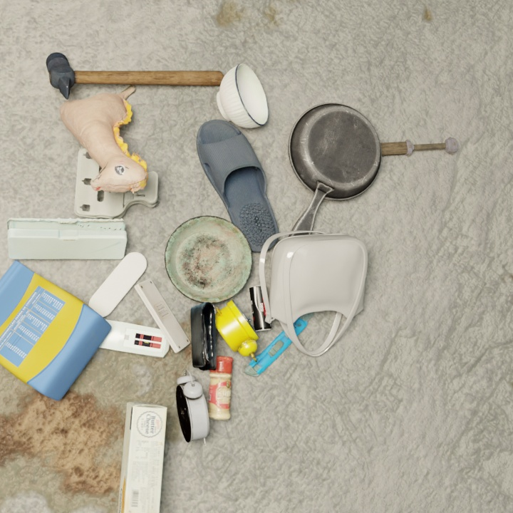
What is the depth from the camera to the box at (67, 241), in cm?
111.6
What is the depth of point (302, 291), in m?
1.117
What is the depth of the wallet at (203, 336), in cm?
112.2
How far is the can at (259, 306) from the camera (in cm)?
117.6
